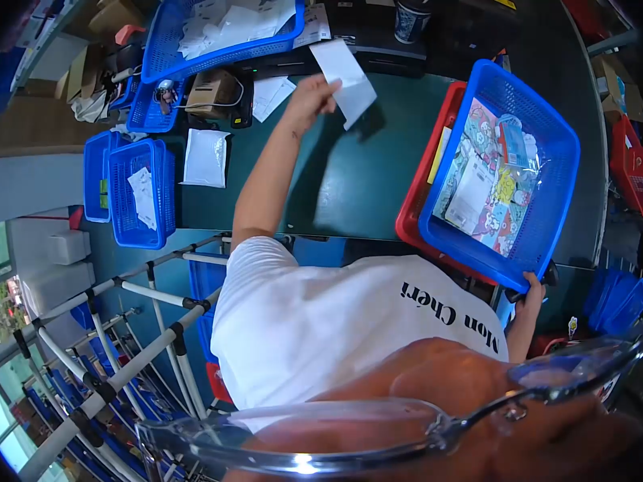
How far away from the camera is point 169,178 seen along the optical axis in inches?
27.40

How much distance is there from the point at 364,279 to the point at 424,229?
0.221m

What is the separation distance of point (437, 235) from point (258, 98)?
62.6 cm

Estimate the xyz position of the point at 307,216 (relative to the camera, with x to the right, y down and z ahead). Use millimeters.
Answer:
(-41, -71, 707)

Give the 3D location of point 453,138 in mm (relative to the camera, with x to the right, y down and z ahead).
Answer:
(250, -196, 395)

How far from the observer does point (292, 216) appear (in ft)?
2.320

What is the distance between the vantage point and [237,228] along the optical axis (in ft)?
1.369

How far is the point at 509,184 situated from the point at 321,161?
1.672 ft

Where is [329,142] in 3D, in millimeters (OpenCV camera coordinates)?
(21, -272, 652)

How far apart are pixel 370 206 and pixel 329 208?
0.114 m

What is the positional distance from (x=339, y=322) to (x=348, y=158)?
1.782 ft

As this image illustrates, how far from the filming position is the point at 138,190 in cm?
70.9

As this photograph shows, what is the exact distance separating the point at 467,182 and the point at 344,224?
0.361 m

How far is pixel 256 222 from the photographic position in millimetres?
423

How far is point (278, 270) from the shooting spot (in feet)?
0.857

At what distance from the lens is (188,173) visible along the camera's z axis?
2.331 ft

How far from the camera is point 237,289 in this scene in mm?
236

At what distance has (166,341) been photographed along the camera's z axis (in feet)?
1.410
